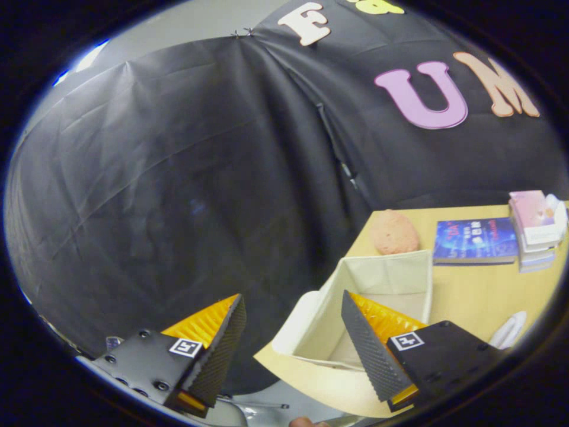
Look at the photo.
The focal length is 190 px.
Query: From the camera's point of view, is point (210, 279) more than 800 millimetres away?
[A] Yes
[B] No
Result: B
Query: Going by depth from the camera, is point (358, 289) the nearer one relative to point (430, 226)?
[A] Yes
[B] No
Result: A
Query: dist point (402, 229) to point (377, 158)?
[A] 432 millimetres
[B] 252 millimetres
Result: A
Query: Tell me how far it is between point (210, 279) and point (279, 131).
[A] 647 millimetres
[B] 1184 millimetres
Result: A
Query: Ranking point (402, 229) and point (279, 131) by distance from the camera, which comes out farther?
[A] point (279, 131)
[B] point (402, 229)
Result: A
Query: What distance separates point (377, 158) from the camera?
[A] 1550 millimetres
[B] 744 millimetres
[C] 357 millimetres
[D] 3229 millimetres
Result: B
